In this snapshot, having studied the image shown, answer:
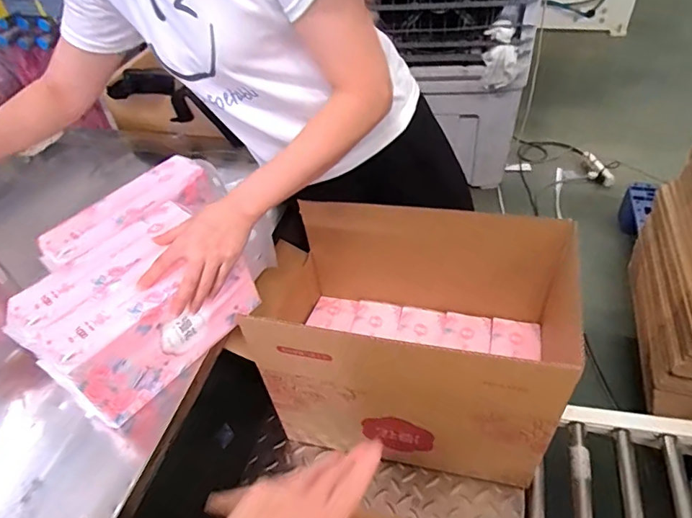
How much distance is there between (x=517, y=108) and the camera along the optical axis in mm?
1893

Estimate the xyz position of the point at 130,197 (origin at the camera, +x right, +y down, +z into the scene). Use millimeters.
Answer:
(-332, -95, 749)

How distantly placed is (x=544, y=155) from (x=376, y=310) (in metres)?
1.655

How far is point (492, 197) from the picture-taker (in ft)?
6.922

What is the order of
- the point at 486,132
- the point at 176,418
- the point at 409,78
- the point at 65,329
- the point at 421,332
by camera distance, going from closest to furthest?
the point at 65,329, the point at 176,418, the point at 409,78, the point at 421,332, the point at 486,132

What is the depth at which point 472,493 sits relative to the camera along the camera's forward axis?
0.829m

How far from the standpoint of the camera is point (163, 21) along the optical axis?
612mm

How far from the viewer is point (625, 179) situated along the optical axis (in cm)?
201.8

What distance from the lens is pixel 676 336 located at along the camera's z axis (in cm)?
106.7

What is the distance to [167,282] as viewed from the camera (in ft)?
1.977

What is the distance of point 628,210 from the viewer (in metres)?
1.812

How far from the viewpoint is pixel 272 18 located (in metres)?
0.564

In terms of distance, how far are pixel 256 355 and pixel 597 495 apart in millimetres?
610

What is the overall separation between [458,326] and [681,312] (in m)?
0.560

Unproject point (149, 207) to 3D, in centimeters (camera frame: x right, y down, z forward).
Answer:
(-29.6, -7.8, 73.2)

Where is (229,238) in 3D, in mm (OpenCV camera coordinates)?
(-148, -27, 616)

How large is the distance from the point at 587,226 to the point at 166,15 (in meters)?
1.991

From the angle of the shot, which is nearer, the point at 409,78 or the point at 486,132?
the point at 409,78

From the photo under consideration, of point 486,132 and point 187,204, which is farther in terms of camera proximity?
point 486,132

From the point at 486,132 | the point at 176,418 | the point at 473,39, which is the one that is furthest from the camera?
the point at 486,132

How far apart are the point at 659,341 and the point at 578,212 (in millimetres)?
1103

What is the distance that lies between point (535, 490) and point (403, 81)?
0.706 m

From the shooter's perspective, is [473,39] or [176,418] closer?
[176,418]
